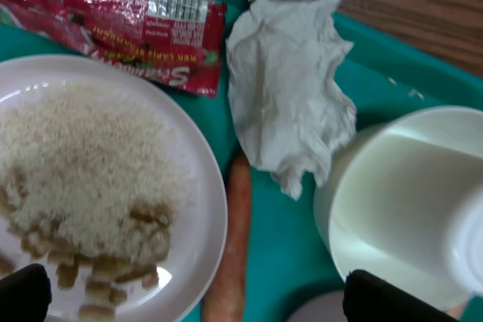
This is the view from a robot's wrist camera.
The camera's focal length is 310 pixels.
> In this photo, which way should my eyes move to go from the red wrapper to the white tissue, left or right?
Right
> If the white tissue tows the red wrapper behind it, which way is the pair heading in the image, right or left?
Right
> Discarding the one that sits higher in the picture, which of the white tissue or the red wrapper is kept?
The white tissue
